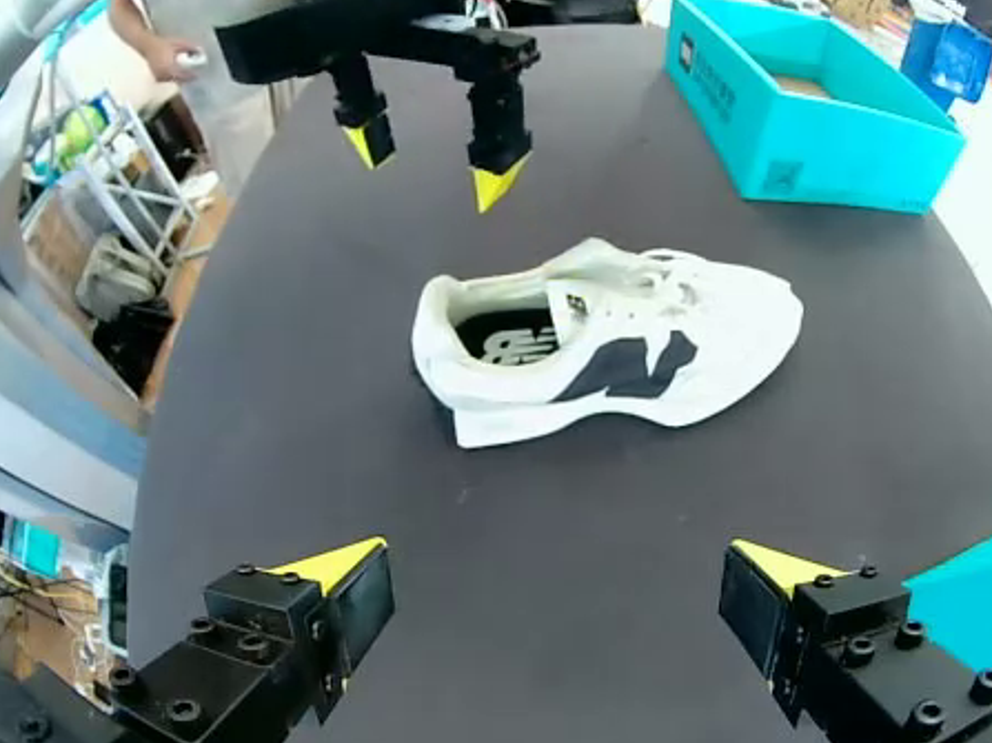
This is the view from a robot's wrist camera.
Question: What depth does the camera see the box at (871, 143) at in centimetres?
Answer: 37.3 centimeters

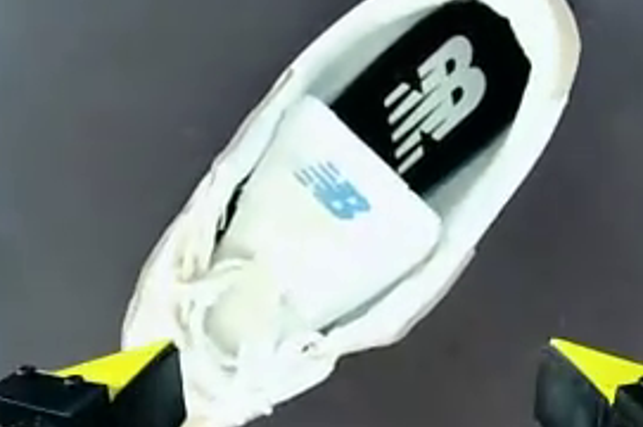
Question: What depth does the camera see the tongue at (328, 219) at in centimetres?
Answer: 16.4 centimeters

